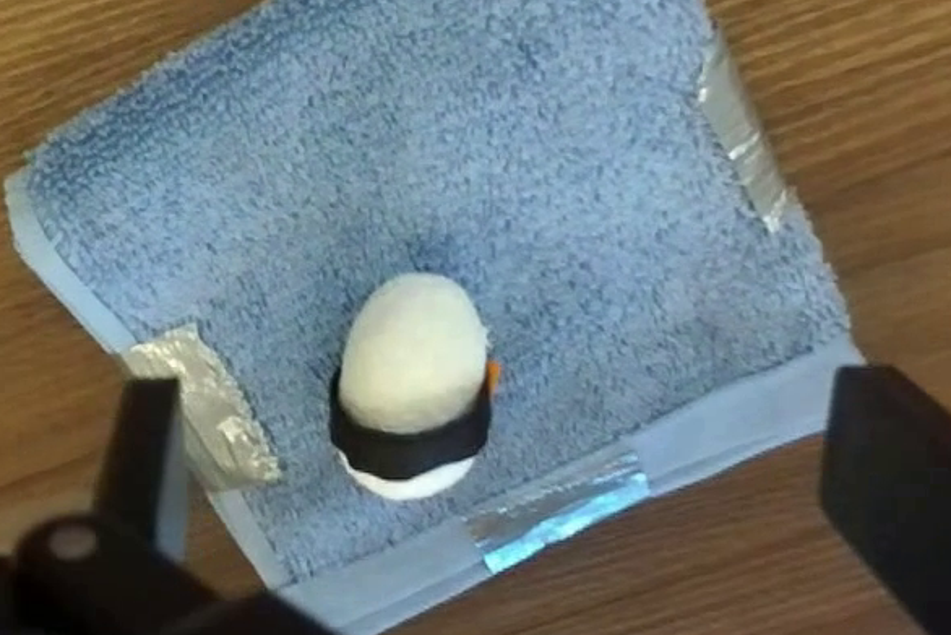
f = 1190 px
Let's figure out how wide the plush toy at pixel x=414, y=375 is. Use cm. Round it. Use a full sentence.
A grasp on the plush toy at pixel x=414, y=375 requires a jaw opening of about 4 cm.
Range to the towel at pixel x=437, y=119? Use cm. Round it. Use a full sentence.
From the viewpoint of this photo, the towel at pixel x=437, y=119 is 28 cm away.
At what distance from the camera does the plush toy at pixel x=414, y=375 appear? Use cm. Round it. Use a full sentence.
The distance from the camera to the plush toy at pixel x=414, y=375 is 28 cm.
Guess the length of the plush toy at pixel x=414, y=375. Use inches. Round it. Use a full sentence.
The overall length of the plush toy at pixel x=414, y=375 works out to 2 in.
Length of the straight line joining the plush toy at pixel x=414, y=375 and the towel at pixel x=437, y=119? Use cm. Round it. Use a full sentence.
In the real scene, the plush toy at pixel x=414, y=375 and the towel at pixel x=437, y=119 are separated by 6 cm, point to point.
